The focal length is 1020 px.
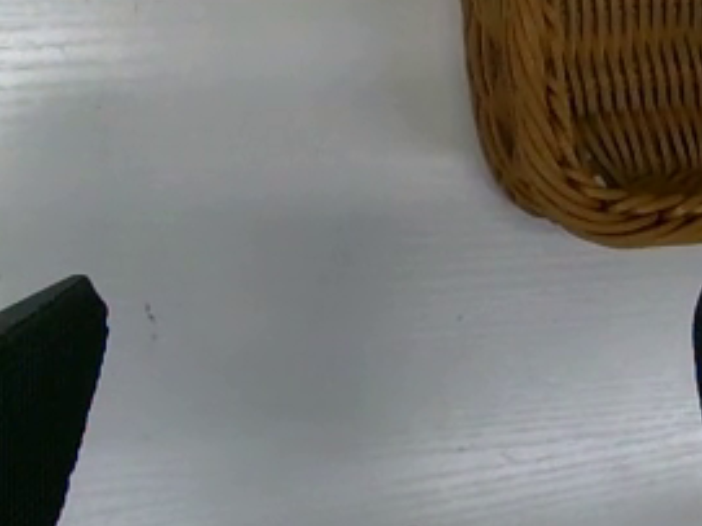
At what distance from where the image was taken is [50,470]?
0.135m

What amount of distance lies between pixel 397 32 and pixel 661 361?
0.158 meters

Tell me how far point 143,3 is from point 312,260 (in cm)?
9.6

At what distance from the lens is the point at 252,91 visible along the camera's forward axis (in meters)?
0.321

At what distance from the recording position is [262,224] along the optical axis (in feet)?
1.078

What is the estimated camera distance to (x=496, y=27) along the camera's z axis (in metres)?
0.307

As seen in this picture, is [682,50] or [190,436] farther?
[682,50]

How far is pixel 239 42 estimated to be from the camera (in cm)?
31.8

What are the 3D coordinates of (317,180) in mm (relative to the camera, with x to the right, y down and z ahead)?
(-10, -27, 331)

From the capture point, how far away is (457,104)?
13.41 inches

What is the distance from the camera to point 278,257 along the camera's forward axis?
332mm

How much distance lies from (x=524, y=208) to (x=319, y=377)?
8.9 centimetres

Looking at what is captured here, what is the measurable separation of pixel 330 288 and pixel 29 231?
0.310 ft

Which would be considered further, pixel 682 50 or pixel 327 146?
pixel 682 50

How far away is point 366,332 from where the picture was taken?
1.128ft

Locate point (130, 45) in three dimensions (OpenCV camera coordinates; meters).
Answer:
(-0.066, -0.066, 0.310)

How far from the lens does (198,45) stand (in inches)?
12.40

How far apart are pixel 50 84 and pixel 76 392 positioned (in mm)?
183

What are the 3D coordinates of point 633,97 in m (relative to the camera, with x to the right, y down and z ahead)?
(0.100, -0.059, 0.351)

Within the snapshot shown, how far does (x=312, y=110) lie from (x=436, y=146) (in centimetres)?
4.4
